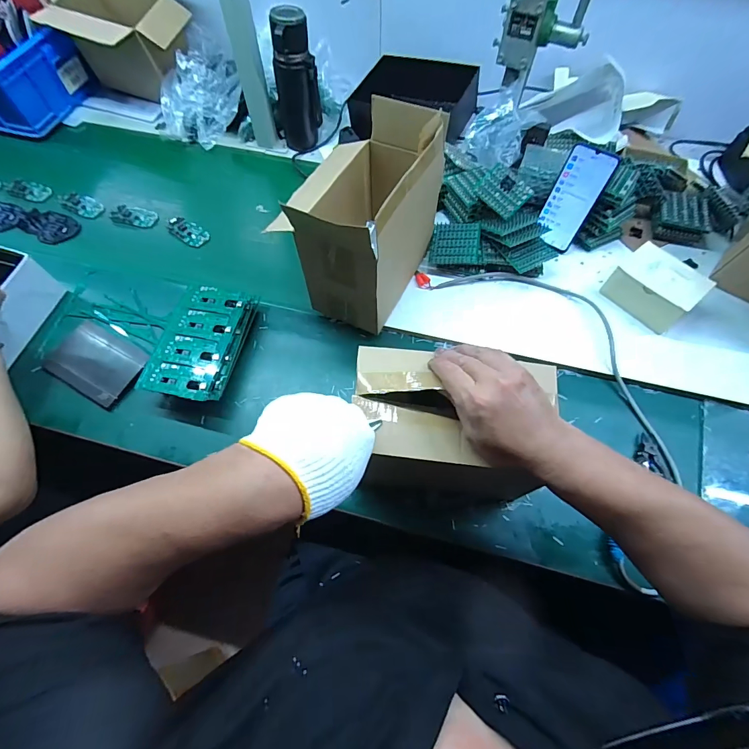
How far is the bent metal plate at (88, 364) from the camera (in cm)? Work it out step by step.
Opposite edges: (63, 338), (132, 384)
Real size ≈ 13.2 cm
Size in pixels = √((132 - 63)² + (384 - 338)²) = 83 px
Focal length ≈ 390 px
Depth = focal length × real size / size in pixels = 390 × 13.2 / 83 = 62.0 cm
